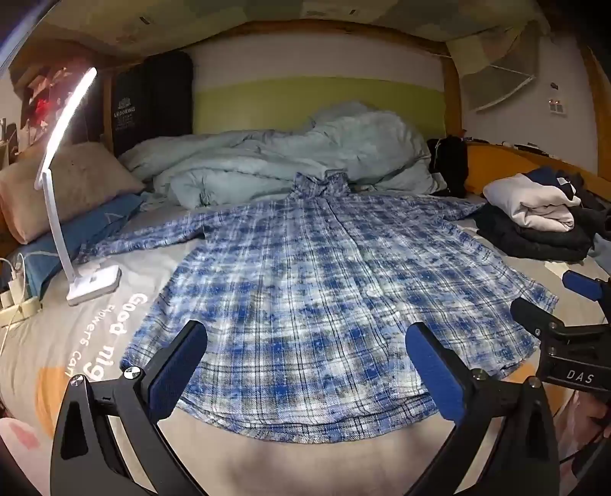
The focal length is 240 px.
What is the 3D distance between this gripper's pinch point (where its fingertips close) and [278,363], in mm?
102

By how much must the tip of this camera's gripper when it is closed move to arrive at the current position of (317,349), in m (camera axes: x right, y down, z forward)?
(0.013, 0.057, 0.085)

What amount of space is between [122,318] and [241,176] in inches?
24.56

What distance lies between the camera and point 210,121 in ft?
3.357

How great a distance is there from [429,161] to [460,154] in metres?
0.230

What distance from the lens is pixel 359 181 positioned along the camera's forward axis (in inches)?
31.99

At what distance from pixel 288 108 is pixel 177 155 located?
60.0 cm

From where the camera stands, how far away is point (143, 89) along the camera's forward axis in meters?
0.801

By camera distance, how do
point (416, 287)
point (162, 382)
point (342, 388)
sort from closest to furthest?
point (162, 382) < point (342, 388) < point (416, 287)

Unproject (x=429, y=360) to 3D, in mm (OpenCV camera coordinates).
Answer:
(51, 43, 79)

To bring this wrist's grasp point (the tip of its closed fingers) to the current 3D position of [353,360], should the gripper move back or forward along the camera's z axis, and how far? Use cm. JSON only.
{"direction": "forward", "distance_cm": 6.5}

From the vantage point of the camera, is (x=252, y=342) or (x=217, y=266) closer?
(x=252, y=342)

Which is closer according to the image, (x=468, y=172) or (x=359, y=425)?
(x=359, y=425)

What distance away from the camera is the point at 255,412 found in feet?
0.526

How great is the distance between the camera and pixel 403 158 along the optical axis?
0.769 meters

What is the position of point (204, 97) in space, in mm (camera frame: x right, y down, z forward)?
(-526, -841, 960)

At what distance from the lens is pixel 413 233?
44.6 cm

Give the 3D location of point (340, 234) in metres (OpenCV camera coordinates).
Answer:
(0.074, -0.043, 0.472)

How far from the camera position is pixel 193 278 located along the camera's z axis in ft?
1.116

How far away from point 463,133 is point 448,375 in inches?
61.67

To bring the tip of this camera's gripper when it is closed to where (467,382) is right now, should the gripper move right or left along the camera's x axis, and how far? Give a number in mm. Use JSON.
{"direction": "right", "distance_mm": 55}

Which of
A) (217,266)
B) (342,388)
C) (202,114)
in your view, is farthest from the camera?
(202,114)

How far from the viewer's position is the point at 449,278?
0.939 ft

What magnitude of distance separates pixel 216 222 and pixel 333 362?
1.733 ft

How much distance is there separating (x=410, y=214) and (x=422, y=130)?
934 millimetres

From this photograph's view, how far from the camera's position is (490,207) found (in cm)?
42.4

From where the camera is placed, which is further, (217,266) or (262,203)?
(262,203)
